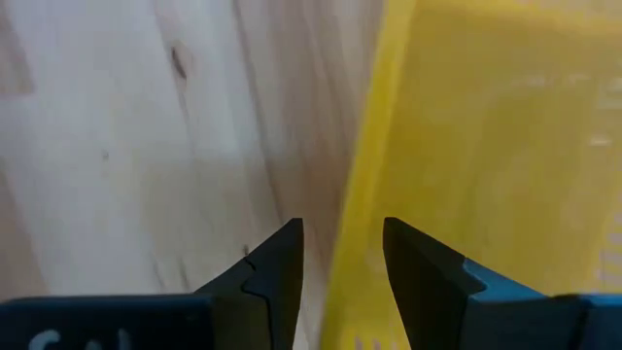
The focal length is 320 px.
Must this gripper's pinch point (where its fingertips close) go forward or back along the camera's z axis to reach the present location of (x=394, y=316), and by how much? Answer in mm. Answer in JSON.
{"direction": "forward", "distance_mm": 19}

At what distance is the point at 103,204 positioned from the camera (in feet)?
0.395

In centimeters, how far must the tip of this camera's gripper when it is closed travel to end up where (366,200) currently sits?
1.8

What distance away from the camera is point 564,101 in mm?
114

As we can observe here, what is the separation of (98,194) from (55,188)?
0.016 metres

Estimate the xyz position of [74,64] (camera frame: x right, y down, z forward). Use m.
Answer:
(-0.086, -0.041, 0.112)

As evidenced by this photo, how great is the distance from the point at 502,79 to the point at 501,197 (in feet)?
0.144

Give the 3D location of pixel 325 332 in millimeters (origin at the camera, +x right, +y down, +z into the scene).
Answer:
(5, 64, 130)

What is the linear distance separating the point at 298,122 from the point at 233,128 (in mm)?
24

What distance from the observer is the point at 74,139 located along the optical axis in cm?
11.6

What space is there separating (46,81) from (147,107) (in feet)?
0.122

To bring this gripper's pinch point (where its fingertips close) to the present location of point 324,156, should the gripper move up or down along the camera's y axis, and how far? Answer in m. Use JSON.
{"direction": "up", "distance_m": 0.027}

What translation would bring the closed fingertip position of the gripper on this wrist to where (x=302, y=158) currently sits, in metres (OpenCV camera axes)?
(-0.014, -0.026, 0.008)

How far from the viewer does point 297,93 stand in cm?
11.4

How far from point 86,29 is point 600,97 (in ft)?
0.609

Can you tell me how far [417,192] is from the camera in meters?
0.120

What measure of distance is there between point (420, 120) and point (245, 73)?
0.066 meters

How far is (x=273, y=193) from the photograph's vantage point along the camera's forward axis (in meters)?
0.120

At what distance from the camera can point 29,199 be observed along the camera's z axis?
0.120m

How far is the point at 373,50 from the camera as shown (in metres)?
0.111

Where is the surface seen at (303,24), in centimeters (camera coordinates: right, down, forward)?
(-0.4, -5.4, 11.0)

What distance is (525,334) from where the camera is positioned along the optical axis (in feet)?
0.144
